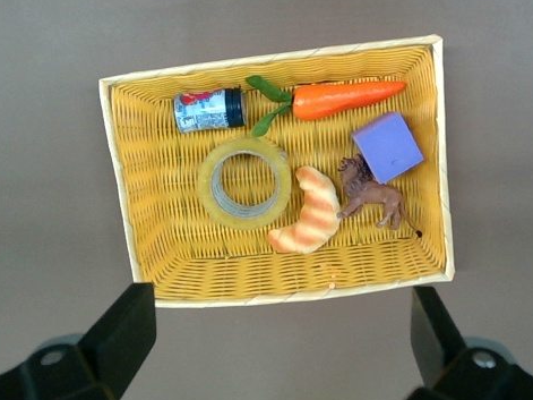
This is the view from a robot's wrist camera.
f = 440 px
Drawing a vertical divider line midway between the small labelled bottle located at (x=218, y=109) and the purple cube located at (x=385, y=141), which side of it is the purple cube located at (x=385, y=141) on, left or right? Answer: right
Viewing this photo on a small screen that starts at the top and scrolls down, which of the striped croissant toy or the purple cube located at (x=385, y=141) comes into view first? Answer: the purple cube
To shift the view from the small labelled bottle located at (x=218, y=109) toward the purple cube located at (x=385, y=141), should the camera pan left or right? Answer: right
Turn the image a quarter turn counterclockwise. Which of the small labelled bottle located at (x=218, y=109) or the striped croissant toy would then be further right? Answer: the striped croissant toy
